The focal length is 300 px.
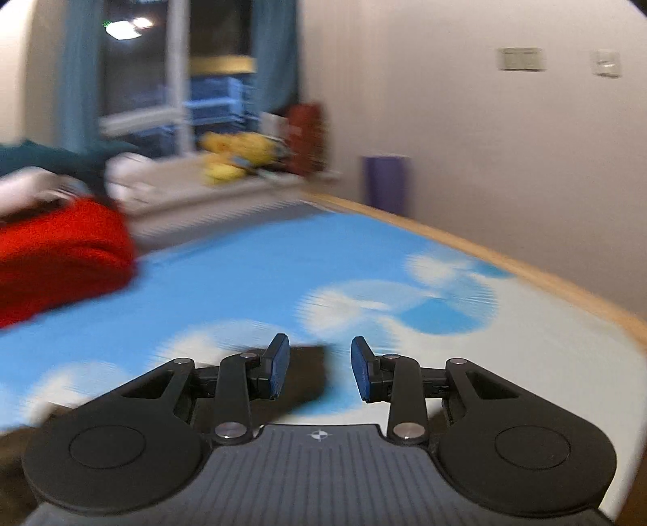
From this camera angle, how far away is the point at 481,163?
1.004m

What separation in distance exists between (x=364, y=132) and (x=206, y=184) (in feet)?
2.711

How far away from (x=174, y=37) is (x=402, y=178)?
1896mm

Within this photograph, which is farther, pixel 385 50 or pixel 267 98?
pixel 267 98

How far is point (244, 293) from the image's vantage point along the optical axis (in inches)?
26.07

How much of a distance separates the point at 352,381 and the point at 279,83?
186.0 cm

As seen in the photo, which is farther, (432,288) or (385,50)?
(385,50)

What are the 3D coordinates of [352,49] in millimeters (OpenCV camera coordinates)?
(164, -1146, 1250)

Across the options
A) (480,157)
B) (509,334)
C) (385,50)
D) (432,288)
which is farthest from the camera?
(385,50)

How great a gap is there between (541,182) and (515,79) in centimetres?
38.8

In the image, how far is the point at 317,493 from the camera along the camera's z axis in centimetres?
4.1

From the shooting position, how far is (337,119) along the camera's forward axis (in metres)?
1.355

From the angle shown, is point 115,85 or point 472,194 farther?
point 115,85

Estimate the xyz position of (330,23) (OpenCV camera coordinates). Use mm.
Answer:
(54, -1356, 1237)

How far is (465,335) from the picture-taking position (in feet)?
1.549

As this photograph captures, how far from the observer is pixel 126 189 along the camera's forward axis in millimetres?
1078

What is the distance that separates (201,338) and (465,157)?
44.39 inches

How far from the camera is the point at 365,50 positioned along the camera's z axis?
125.8cm

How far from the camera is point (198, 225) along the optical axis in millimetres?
1178

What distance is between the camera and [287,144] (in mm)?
1453

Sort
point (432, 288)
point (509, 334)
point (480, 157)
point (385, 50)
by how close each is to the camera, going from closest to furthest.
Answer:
point (509, 334), point (432, 288), point (480, 157), point (385, 50)

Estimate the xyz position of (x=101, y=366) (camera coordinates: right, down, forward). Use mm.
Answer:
(-405, 175, 431)

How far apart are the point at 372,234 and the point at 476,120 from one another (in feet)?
2.103
